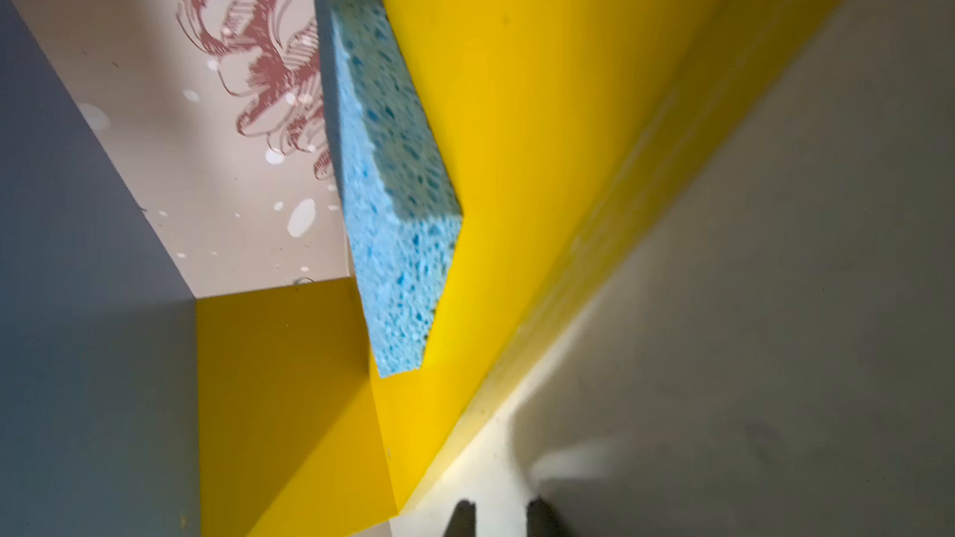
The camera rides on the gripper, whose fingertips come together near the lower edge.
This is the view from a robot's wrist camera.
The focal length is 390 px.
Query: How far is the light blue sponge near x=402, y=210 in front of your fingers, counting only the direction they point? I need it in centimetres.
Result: Roughly 1.1 centimetres ahead of the tips.
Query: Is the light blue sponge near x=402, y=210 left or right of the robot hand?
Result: I'm going with left.
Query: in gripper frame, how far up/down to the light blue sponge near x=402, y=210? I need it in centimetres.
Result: You'd move 6.8 centimetres up.
